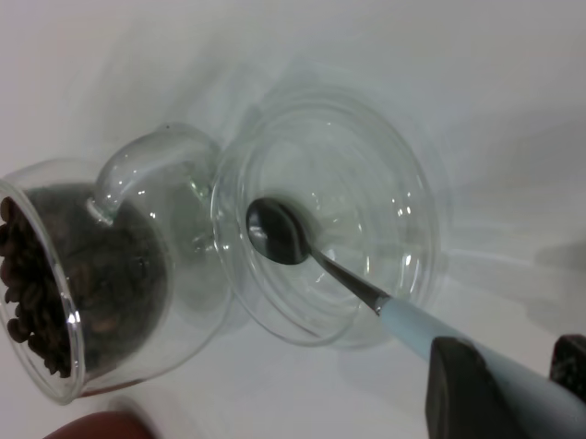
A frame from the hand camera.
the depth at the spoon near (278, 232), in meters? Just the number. 0.200
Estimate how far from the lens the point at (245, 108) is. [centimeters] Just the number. 21.1
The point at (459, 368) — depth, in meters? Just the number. 0.107
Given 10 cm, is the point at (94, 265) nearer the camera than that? Nope.
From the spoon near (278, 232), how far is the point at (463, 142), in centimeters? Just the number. 7.4
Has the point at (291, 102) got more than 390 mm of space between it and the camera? Nope.
